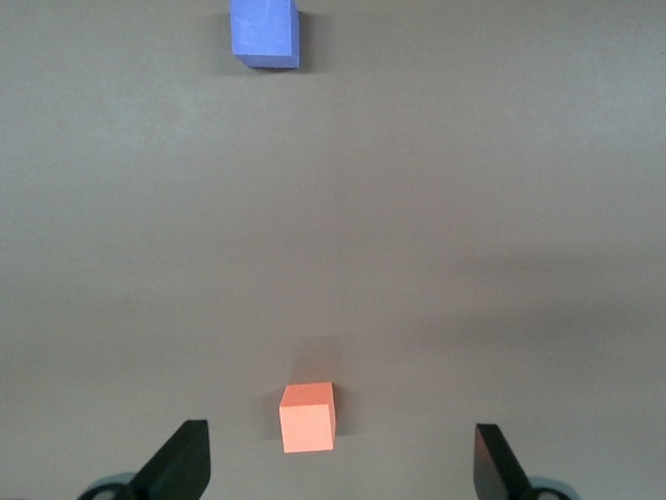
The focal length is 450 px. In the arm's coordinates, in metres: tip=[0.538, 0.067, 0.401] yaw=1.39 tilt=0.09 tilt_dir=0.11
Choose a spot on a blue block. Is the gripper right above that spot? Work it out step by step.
Blue block: at (264, 23)
Spot straight below the gripper: (355, 250)
Gap right in the picture: about -0.082 m
Gap up in the picture: about 0.239 m
Picture right, in the arm's axes = (cos(yaw), sin(yaw)) = (cos(1.39), sin(1.39)) = (0.180, 0.984)
Picture up, in the arm's axes = (-sin(yaw), cos(yaw)) = (-0.984, 0.180)
Move = gap right * picture right + gap up * picture up = -0.082 * (0.180, 0.984) + 0.239 * (-0.984, 0.180) = (-0.250, -0.038) m
Goal = tip + move = (0.538, 0.067) + (-0.250, -0.038) = (0.288, 0.029) m
Length of the move = sqrt((-0.250)^2 + (-0.038)^2) = 0.253 m
Lined up (within 0.02 m)? 0.253 >= 0.02, so no
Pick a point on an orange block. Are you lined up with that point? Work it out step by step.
Orange block: at (306, 406)
Spot straight below the gripper: (355, 250)
Gap right in the picture: about -0.062 m
Gap up in the picture: about -0.179 m
Picture right, in the arm's axes = (cos(yaw), sin(yaw)) = (cos(1.39), sin(1.39)) = (0.180, 0.984)
Picture up, in the arm's axes = (-sin(yaw), cos(yaw)) = (-0.984, 0.180)
Move = gap right * picture right + gap up * picture up = -0.062 * (0.180, 0.984) + (-0.179) * (-0.984, 0.180) = (0.165, -0.093) m
Goal = tip + move = (0.538, 0.067) + (0.165, -0.093) = (0.703, -0.026) m
Length of the move = sqrt(0.165^2 + (-0.093)^2) = 0.189 m
Lined up (within 0.02 m)? 0.189 >= 0.02, so no
